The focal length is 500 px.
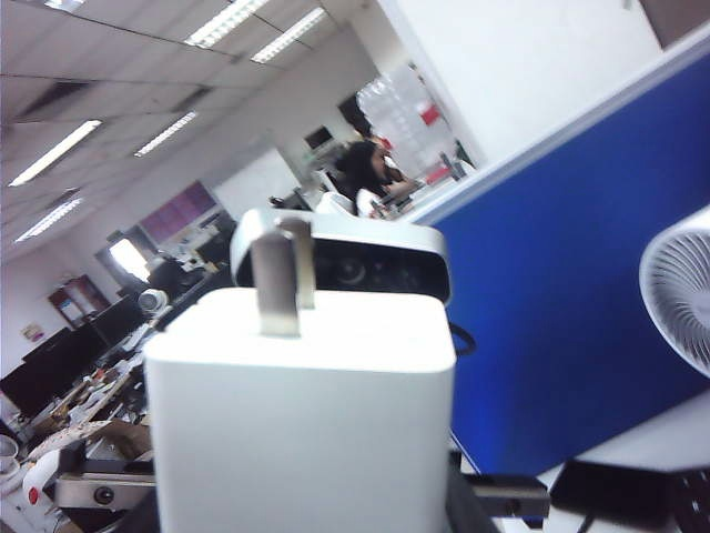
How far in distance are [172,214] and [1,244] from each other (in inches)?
71.54

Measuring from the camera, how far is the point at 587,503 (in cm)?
59.2

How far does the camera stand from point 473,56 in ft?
5.432

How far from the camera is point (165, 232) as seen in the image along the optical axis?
5.143 meters

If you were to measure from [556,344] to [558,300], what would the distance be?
0.213ft

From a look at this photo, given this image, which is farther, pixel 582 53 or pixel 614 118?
pixel 582 53

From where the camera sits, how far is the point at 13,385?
8.655ft

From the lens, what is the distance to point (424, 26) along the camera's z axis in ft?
5.405

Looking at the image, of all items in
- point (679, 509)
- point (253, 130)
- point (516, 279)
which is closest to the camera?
point (679, 509)

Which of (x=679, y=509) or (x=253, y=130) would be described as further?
(x=253, y=130)

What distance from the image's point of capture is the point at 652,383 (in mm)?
687

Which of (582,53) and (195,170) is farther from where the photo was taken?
(195,170)

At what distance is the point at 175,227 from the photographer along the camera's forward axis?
16.766ft

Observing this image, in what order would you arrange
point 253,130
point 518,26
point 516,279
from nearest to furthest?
1. point 516,279
2. point 518,26
3. point 253,130

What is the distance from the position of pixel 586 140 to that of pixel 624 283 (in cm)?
19.3

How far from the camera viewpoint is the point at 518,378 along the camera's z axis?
0.708 meters

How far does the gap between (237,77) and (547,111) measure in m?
4.267

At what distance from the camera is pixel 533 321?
68.0 cm

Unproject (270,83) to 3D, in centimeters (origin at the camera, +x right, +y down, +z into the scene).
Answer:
(-94.6, -187.7, 525.3)

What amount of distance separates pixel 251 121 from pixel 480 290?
505.5 cm

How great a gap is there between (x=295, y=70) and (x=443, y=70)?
3864 millimetres

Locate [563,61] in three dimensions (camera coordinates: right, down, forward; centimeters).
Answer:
(64.7, -65.1, 162.6)

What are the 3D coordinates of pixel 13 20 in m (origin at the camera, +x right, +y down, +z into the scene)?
(-1.871, -1.315, 2.698)
